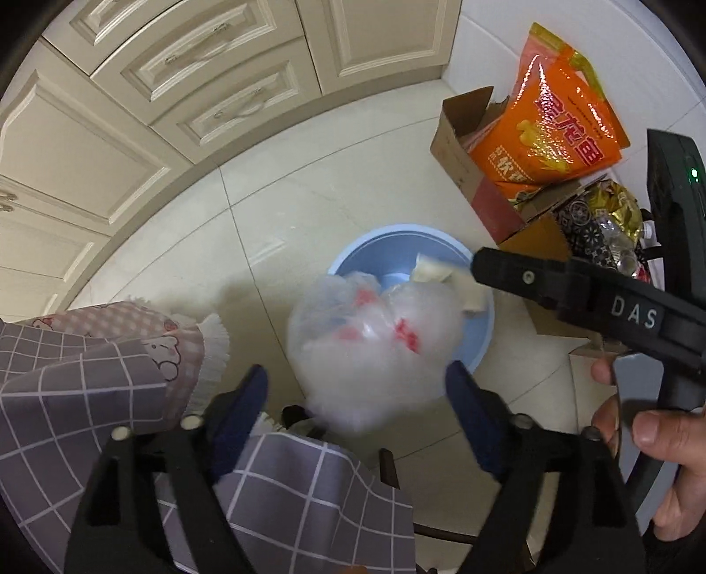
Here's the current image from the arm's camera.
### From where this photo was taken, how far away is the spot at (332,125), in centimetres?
Its depth is about 67.5 cm.

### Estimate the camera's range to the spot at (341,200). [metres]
The depth is 0.655 m.

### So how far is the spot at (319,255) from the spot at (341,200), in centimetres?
It comes to 15.2 cm.

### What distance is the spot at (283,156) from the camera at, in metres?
0.678 m or so.

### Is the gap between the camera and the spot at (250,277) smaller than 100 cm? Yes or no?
yes

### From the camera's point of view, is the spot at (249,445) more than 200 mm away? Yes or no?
no

